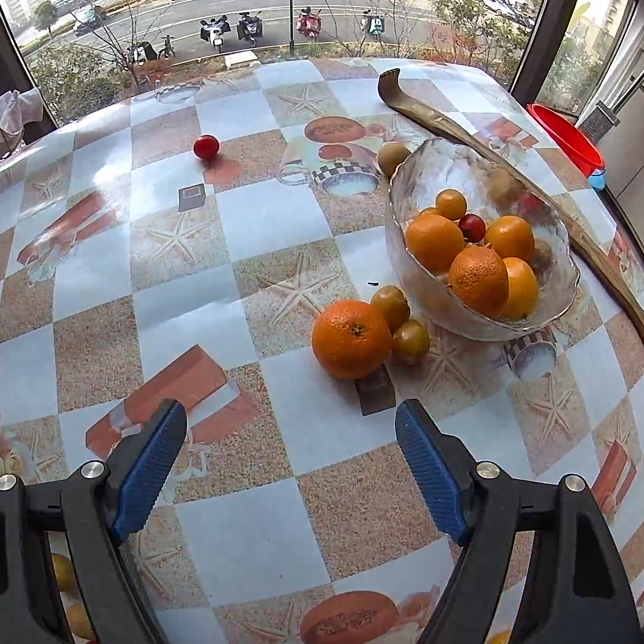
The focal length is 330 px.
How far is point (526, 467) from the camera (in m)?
0.144
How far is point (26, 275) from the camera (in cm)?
20.0
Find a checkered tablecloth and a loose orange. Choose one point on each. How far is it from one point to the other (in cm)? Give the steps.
Checkered tablecloth: at (233, 216), depth: about 21.2 cm
Loose orange: at (351, 338), depth: about 14.7 cm
Gap across the image: about 10.1 cm
Depth gap = 21.2 - 14.7 = 6.5 cm
Distance = sqrt(gap across the image^2 + depth gap^2) = sqrt(10.1^2 + 6.5^2) = 12.0 cm
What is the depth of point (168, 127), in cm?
25.3
